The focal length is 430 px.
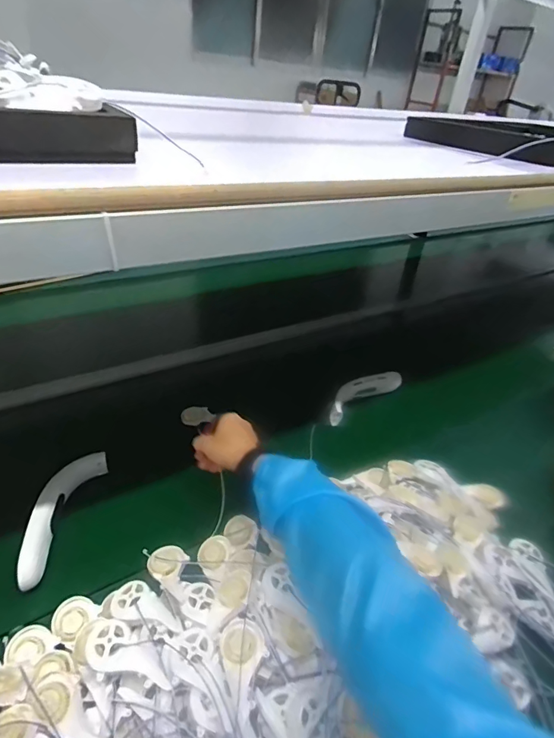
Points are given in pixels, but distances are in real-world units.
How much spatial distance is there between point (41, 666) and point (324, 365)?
6.433 ft

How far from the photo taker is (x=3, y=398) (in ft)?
2.615

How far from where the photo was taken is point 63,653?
44.4cm

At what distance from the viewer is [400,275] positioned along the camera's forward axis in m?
1.828

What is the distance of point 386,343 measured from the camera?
209.5 centimetres

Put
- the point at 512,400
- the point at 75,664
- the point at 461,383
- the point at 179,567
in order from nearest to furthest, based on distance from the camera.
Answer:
the point at 75,664 < the point at 179,567 < the point at 512,400 < the point at 461,383

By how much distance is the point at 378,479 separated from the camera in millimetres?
682

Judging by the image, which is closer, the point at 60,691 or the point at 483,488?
the point at 60,691

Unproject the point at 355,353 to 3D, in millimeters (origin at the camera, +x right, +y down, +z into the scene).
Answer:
(387, -75, 2147)

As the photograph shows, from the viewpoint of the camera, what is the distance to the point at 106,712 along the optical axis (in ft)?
1.319

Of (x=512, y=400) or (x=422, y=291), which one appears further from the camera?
(x=422, y=291)

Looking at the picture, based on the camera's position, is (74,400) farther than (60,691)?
Yes

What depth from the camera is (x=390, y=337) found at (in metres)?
2.094

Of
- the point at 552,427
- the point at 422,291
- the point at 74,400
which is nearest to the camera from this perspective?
the point at 552,427

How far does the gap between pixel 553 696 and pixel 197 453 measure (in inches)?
20.75

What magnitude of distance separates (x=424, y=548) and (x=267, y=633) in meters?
0.230

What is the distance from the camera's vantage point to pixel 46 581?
1.767ft

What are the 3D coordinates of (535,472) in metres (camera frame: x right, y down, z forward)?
(0.495, 0.198, 0.831)

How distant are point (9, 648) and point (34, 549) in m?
0.104

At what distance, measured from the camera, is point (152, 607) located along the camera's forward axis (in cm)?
46.6

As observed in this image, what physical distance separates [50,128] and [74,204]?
99 millimetres

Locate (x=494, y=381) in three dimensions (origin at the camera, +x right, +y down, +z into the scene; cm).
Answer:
(53.2, 3.1, 106.0)

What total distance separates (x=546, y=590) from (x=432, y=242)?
5.163 ft
